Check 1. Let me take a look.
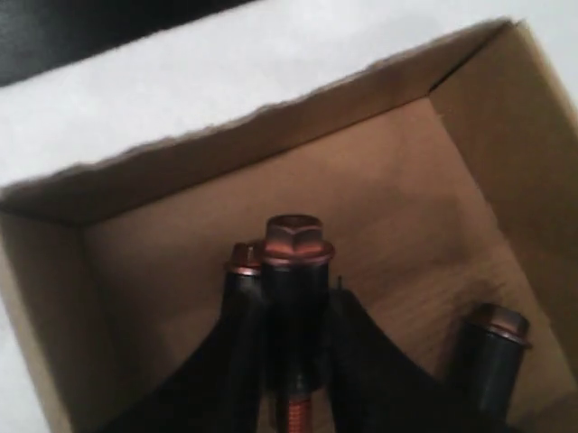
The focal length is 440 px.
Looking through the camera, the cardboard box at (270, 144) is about 15 centimetres away.
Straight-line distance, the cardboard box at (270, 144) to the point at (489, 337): 9 centimetres.
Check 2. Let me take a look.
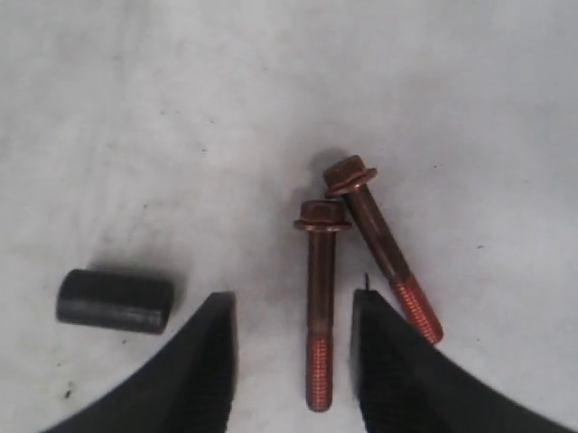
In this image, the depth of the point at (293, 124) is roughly 18 centimetres.
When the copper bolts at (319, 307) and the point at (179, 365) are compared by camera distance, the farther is the copper bolts at (319, 307).
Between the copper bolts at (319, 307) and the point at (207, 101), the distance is 9 centimetres.
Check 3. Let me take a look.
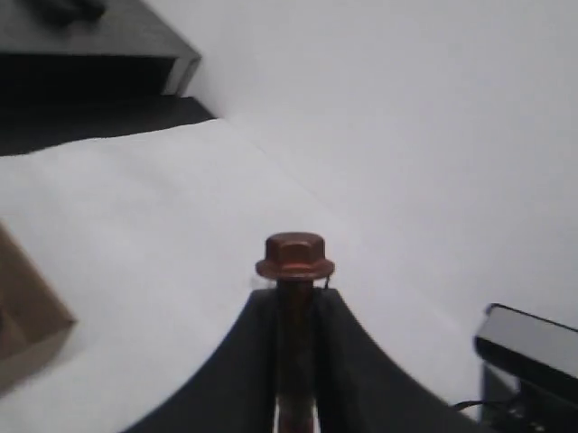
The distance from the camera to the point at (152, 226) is 51 centimetres.
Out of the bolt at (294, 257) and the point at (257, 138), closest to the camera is the bolt at (294, 257).
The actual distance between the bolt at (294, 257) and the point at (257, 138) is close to 62 centimetres.
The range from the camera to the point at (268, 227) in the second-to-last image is 18 centimetres.
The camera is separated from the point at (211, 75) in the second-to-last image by 18 centimetres.
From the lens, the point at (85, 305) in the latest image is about 38 centimetres away.
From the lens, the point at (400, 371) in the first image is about 8 centimetres away.
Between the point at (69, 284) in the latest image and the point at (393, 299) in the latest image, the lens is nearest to the point at (69, 284) in the latest image.
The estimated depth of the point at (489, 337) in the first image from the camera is 15 centimetres.
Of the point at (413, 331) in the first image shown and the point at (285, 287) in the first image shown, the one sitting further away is the point at (413, 331) in the first image shown.
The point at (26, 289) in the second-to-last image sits 17 centimetres from the camera.
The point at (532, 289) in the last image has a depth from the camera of 59 centimetres.
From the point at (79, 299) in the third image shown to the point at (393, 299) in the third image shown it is 43 centimetres.
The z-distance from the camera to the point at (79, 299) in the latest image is 38 centimetres.
